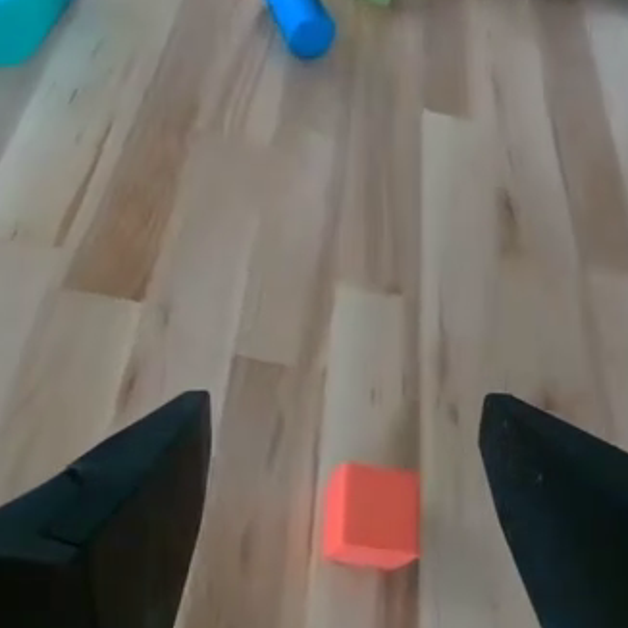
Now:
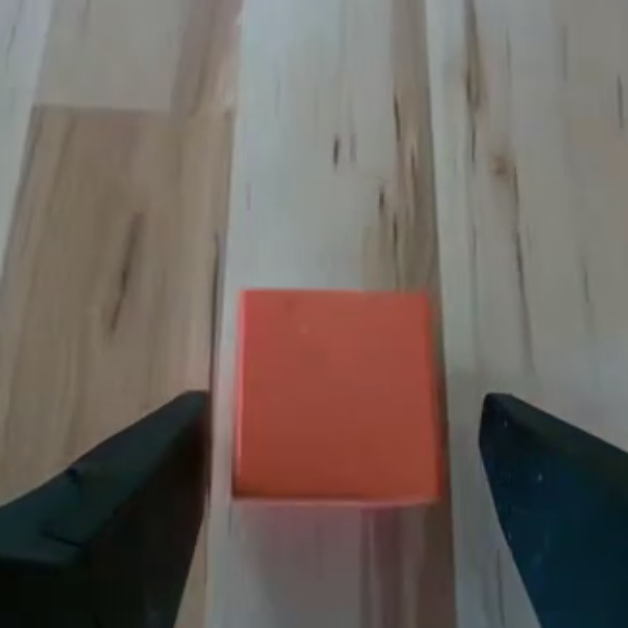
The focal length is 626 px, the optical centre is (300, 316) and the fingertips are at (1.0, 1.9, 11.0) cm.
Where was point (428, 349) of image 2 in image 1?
[414, 495]
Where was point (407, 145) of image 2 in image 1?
[407, 397]
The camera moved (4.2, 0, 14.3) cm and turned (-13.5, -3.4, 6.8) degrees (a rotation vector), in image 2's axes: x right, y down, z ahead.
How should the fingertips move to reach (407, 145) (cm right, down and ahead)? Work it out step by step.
Match in image 1: (407, 397)
Lens distortion: small
Corrected for the turn = (407, 397) rotated by (13.5, 3.4, -6.8) degrees = (446, 234)
Shift in y = 234 - 145 = 89 px
Pixels from centre = 234 - 316 = -82 px
Depth = (focal length * move down - pixels from centre * move ahead) / shift = (626 * 0 - (-82) * 14.3) / 89 = (0 - (-1172.6)) / 89 = 1172.6 / 89 = 13.2 cm
Right of the camera = (x - centre x) * depth / focal length = (407 - 300) * 13.2 / 626 = 2.3 cm
Down from the camera = (y - centre y) * depth / focal length = (145 - 316) * 13.2 / 626 = -3.6 cm
From the fingertips = (right, down, depth) - fingertips = (2.3, -3.6, 13.2) - (1.0, 1.9, 11.0) = (1.3, -5.5, 2.2) cm
Between the fingers? no
